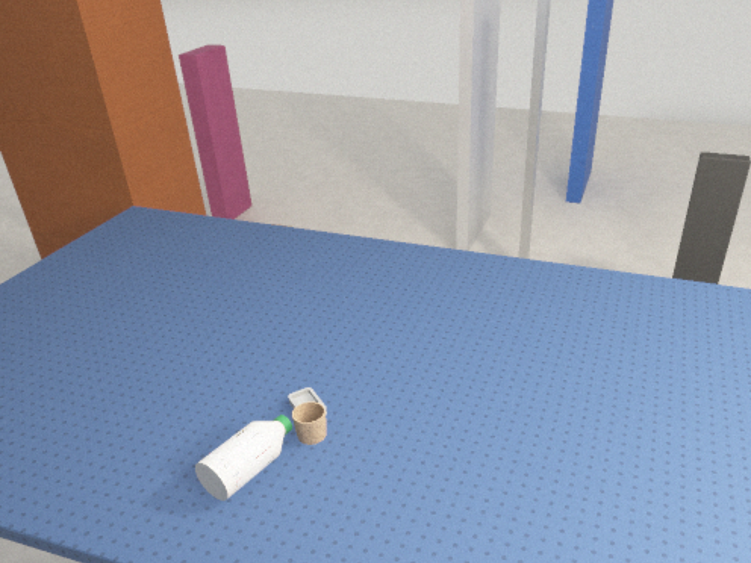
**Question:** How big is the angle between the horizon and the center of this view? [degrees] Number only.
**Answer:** 29

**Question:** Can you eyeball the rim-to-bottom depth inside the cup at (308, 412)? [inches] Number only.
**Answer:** 2

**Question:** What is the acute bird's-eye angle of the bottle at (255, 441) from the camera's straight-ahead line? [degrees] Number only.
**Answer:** 39

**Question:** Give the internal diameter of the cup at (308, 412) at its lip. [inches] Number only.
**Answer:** 2

